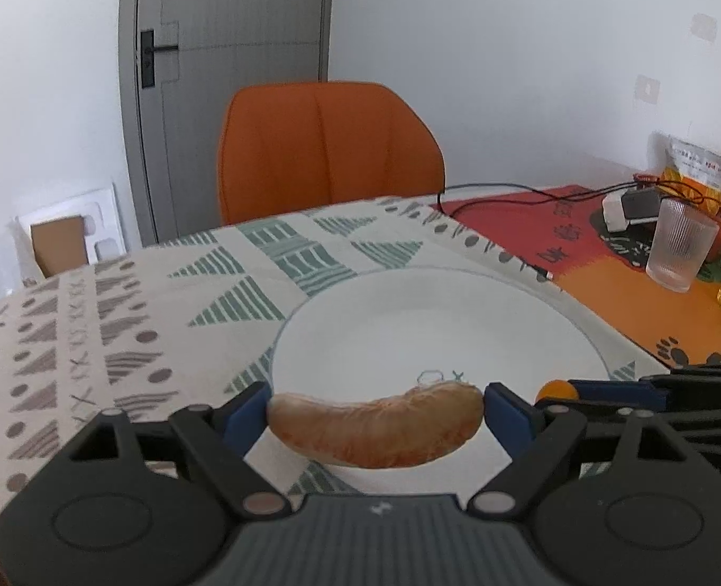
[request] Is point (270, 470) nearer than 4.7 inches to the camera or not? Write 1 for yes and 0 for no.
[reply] 0
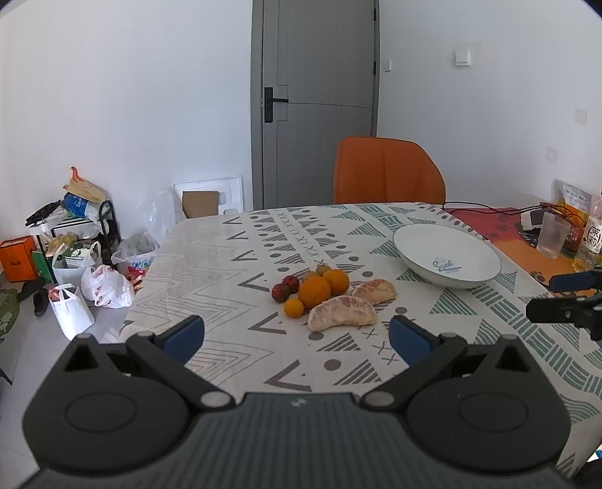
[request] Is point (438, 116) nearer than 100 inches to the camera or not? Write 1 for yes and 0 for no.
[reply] 1
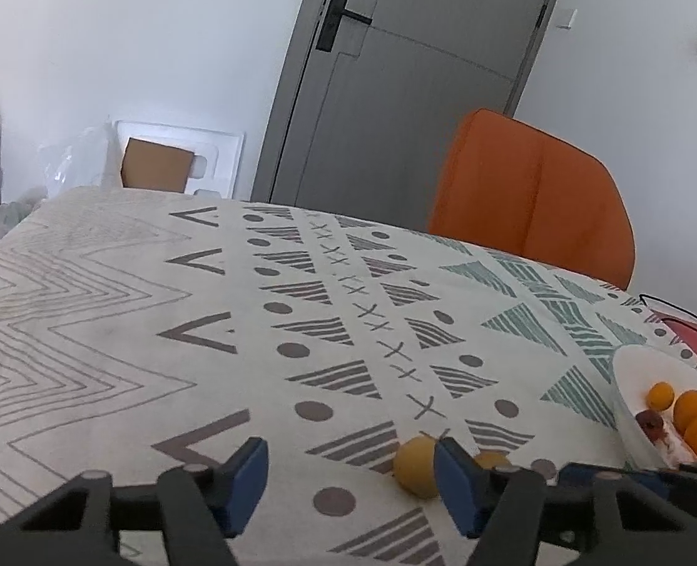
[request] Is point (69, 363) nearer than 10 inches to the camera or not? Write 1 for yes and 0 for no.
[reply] 1
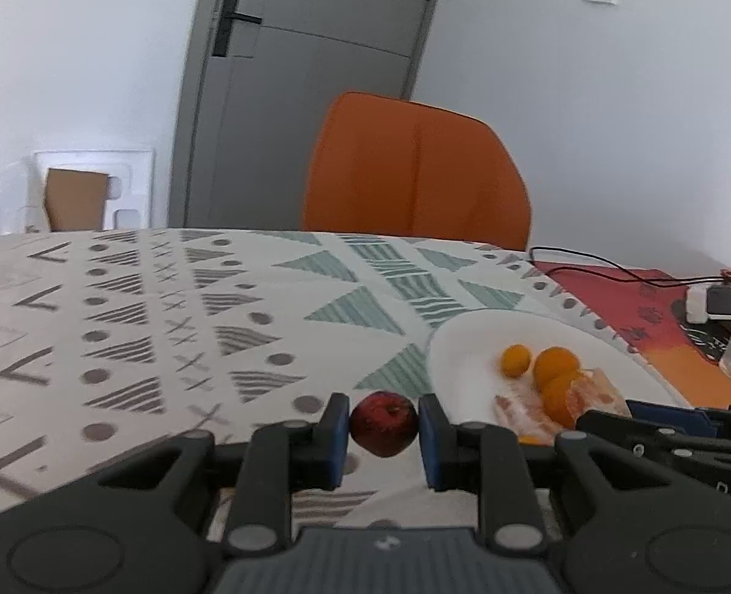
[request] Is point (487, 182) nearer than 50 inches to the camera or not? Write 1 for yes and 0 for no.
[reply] 1
